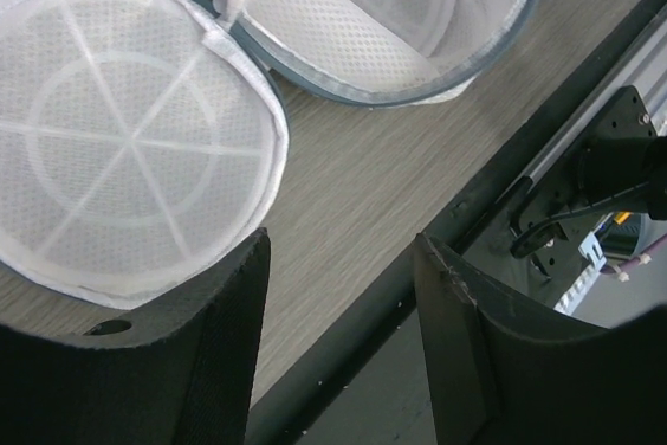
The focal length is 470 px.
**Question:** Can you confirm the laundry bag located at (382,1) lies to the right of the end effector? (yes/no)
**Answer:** yes

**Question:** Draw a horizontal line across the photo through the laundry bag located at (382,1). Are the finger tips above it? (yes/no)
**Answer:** no

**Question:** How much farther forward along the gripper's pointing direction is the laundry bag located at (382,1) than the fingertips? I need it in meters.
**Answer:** 0.216

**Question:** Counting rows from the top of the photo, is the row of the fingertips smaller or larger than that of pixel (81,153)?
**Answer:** larger

